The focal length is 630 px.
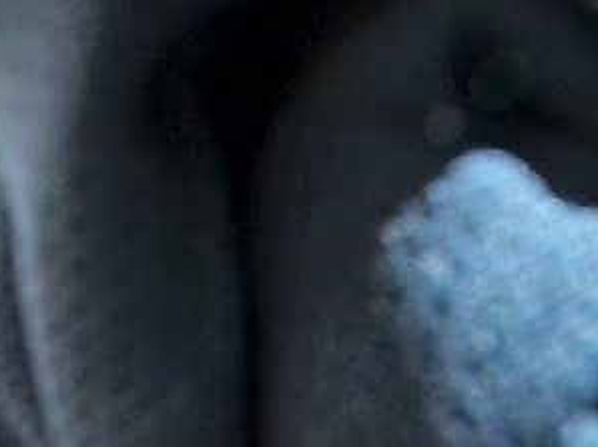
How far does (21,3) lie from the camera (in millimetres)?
58

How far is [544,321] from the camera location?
5.3 cm

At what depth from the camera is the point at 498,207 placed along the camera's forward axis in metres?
0.055

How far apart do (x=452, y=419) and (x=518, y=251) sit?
0.049ft

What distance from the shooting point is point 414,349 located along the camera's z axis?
52 millimetres

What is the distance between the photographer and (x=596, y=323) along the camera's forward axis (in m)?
0.054

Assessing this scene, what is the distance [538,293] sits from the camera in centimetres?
5.4

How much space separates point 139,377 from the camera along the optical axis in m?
0.052

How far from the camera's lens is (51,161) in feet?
0.179

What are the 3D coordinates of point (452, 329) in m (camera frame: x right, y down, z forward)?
(0.012, 0.009, 0.052)

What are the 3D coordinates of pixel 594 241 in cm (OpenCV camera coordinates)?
(2.5, 0.2, 5.6)

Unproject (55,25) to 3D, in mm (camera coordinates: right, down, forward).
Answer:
(-22, -17, 56)

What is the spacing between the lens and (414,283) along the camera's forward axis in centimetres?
5.3
